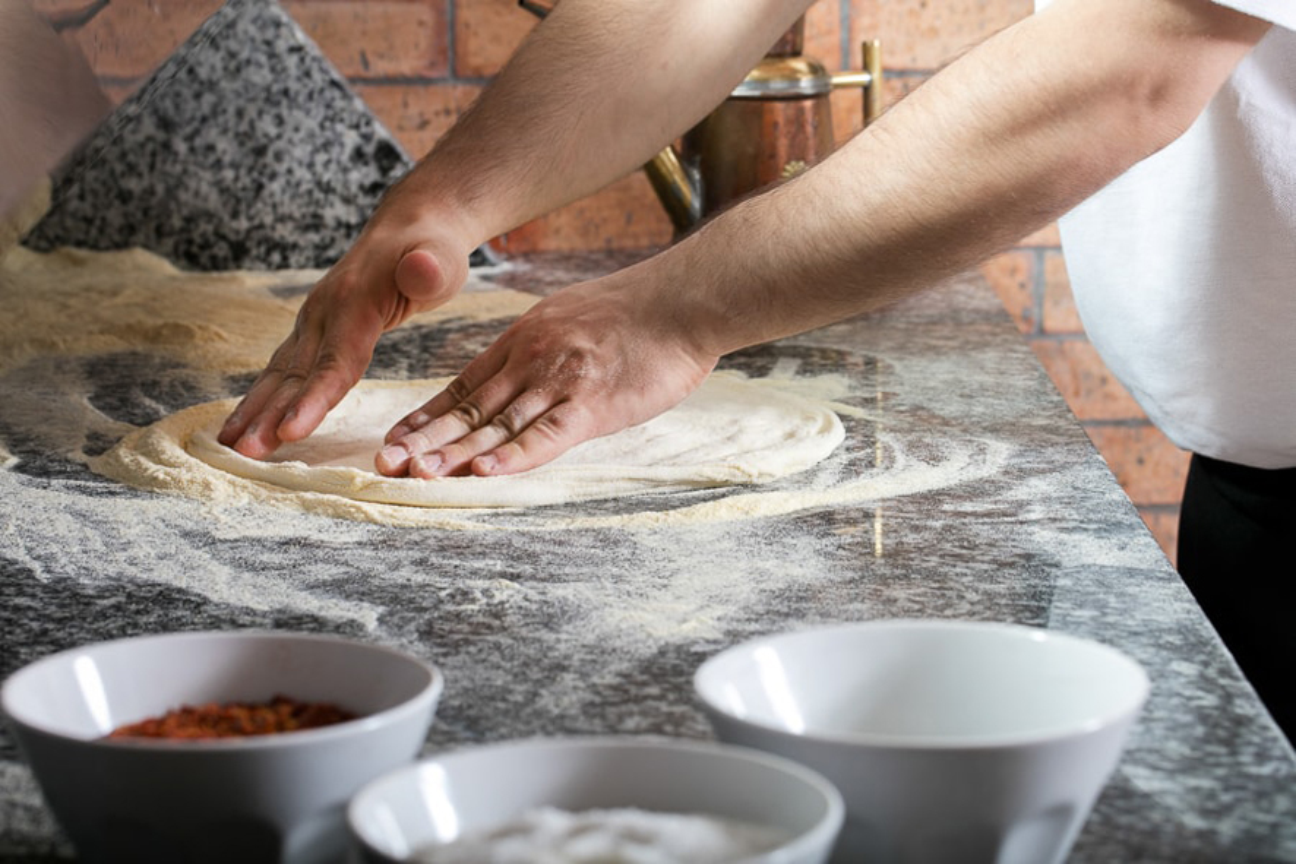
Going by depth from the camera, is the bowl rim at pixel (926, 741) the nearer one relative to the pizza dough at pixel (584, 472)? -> yes
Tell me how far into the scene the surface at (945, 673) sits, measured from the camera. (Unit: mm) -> 809 mm
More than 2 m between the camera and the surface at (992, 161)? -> no
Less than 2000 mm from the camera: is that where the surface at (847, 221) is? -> yes
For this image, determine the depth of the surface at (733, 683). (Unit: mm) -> 786 mm
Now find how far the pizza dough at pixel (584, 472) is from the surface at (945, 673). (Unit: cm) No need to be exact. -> 36 cm
